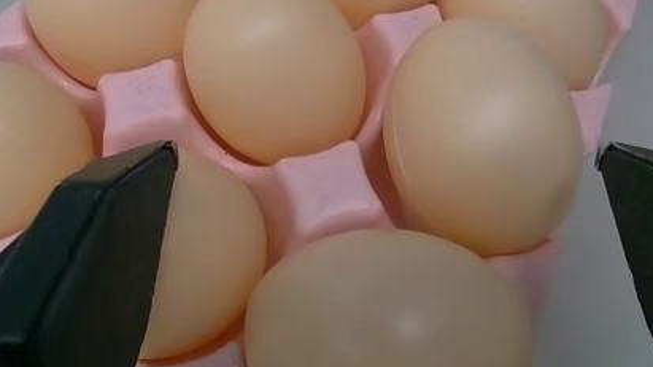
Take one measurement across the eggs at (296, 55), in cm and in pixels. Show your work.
Real size ≈ 3.6 cm
Endpoints: (193, 93), (353, 35)
Size in pixels = √((353 − 193)² + (93 − 35)²) = 170 px
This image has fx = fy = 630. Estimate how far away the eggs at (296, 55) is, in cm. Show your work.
Distance = focal length × real size ÷ size in pixels = 630 × 3.6 ÷ 170 = 13.3 cm
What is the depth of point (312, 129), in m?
0.128
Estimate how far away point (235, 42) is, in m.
0.121
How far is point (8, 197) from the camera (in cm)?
11.3
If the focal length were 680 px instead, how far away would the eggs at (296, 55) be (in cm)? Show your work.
Distance = focal length × real size ÷ size in pixels = 680 × 3.6 ÷ 170 = 14.4 cm
